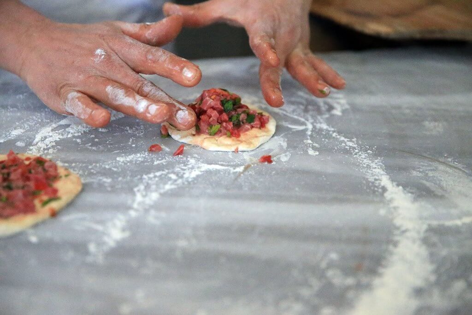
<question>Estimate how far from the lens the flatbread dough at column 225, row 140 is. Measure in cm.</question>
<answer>60.4</answer>
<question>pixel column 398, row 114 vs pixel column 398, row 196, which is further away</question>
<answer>pixel column 398, row 114</answer>
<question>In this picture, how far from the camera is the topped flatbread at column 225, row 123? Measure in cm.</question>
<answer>61.3</answer>
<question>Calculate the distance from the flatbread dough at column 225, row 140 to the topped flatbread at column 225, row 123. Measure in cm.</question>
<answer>1.9</answer>
